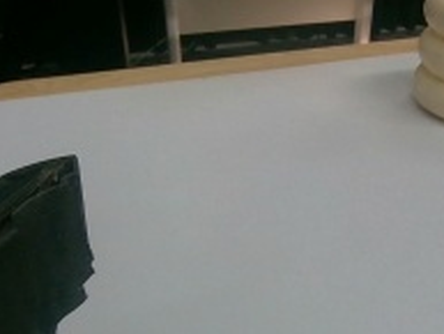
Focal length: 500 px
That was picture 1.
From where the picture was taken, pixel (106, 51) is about 1.786 m away.
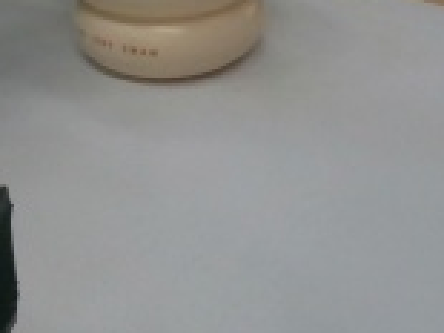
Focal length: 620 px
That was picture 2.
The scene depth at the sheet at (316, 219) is 0.235 m.
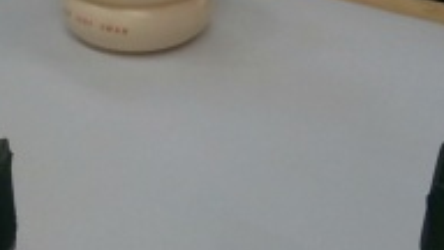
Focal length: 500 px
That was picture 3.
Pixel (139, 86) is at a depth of 0.293 m.
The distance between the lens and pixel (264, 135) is 0.265 m.
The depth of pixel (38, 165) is 0.231 m.
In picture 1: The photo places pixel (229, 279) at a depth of 0.255 m.
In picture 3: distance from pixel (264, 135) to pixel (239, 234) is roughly 0.070 m
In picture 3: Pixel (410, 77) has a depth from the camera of 0.324 m.
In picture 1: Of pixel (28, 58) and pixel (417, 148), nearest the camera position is pixel (417, 148).
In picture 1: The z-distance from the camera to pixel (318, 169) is 0.337 m.
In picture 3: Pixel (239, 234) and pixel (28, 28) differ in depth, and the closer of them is pixel (239, 234).
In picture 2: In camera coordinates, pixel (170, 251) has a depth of 0.223 m.
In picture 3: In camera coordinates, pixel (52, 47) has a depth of 0.322 m.
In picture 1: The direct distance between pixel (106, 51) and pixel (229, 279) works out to 1.645 m.
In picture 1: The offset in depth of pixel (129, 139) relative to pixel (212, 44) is -1.866 m.
